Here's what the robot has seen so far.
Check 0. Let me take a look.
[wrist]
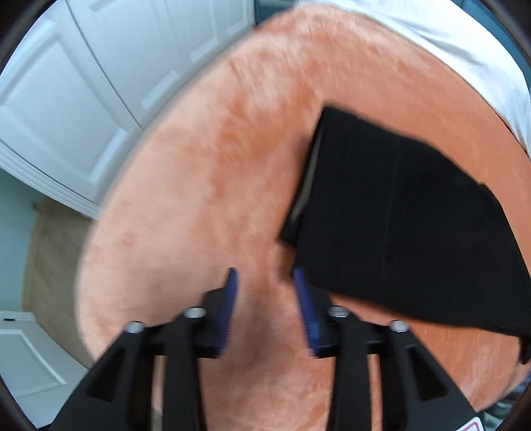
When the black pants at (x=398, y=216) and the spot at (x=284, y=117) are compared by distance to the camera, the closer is the black pants at (x=398, y=216).
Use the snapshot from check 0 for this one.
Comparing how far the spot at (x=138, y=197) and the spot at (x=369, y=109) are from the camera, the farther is the spot at (x=369, y=109).
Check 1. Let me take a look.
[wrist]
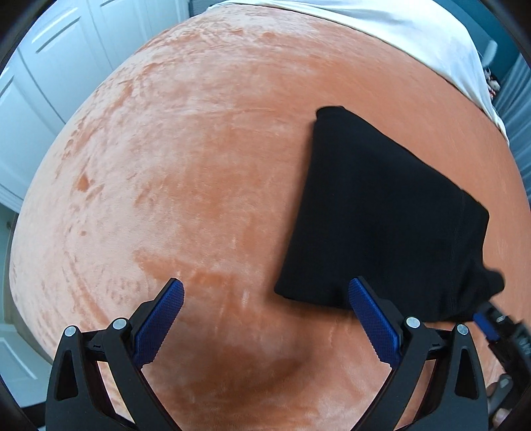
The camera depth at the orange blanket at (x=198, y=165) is 0.201 meters.
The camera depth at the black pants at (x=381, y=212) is 0.155 meters.
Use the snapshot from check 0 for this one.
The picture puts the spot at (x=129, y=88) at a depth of 0.569 meters.
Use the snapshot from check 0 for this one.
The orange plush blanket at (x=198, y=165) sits 0.185 meters from the camera.
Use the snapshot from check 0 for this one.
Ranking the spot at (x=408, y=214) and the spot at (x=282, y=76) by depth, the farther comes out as the spot at (x=282, y=76).
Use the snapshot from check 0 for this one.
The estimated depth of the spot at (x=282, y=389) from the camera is 0.137 meters.
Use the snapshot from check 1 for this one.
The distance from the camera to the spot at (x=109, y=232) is 0.167 meters.
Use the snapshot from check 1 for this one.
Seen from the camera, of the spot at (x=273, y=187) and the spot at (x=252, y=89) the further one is the spot at (x=252, y=89).
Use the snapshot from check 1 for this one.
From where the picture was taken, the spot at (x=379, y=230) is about 0.150 meters away.
